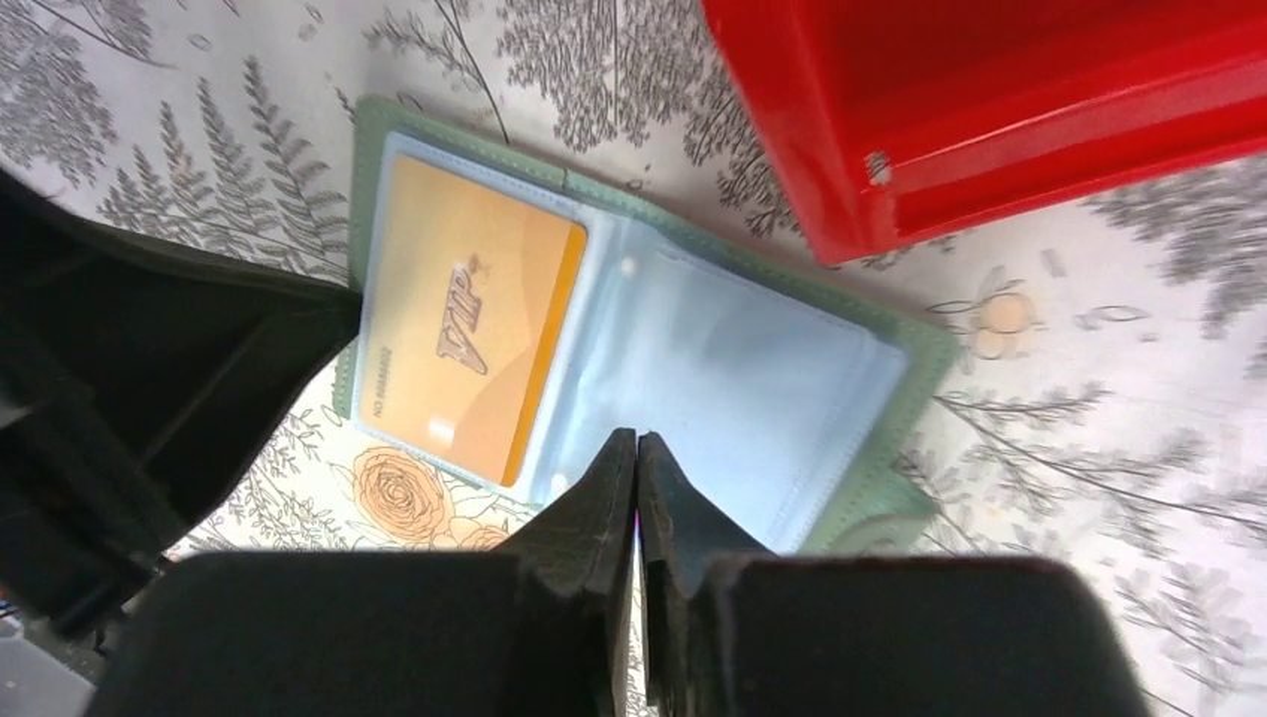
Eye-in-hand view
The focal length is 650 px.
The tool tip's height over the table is 32 mm.
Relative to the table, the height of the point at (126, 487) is 86 mm.
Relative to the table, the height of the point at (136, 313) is 69 mm.
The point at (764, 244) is 0 mm above the table.
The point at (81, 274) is 78 mm above the table.
